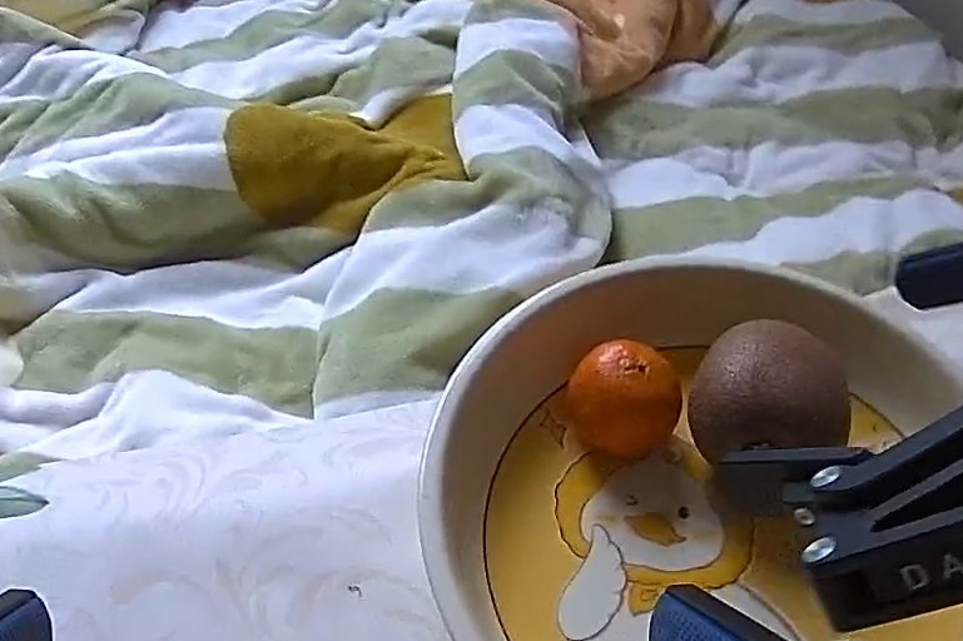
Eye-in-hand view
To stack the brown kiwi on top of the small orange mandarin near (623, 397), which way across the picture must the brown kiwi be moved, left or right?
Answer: left
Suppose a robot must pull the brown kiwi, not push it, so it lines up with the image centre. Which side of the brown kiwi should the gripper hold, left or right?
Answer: left
